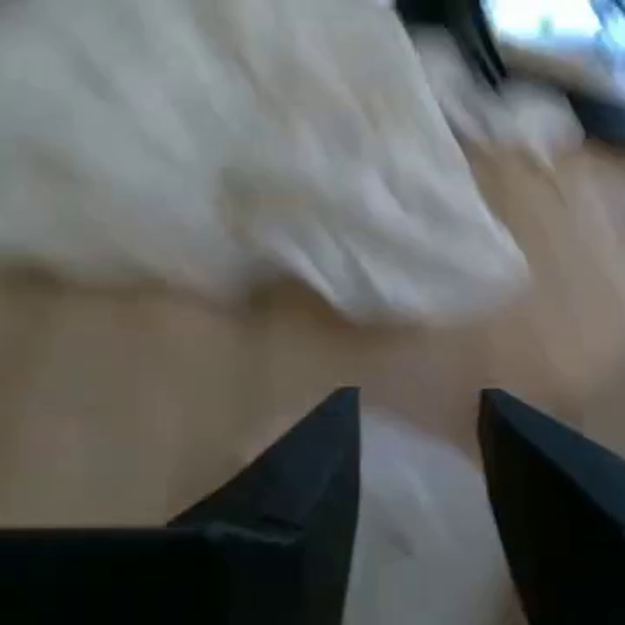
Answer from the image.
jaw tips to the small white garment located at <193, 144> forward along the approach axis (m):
0.19
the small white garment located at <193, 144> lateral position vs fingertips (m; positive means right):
-0.10
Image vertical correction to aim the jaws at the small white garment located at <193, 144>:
up
